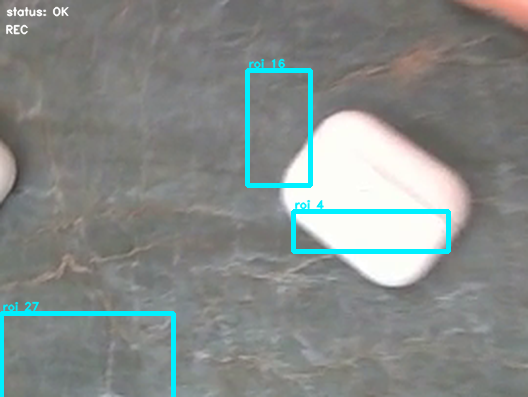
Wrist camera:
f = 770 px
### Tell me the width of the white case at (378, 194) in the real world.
Around 5.9 cm

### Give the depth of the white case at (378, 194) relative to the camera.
Around 25.0 cm

